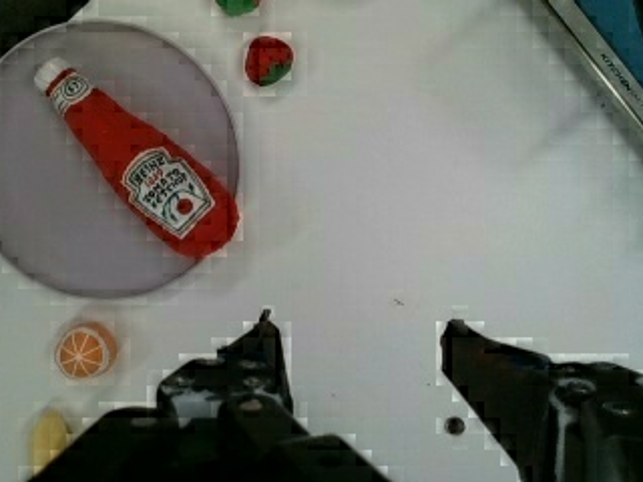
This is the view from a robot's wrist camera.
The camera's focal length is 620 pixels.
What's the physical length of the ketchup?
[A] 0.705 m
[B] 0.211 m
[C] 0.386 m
B

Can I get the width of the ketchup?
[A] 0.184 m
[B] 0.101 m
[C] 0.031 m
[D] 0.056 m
D

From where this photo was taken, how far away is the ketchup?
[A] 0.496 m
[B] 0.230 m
A

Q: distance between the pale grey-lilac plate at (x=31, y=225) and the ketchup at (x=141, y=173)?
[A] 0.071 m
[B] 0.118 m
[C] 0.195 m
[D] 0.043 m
B

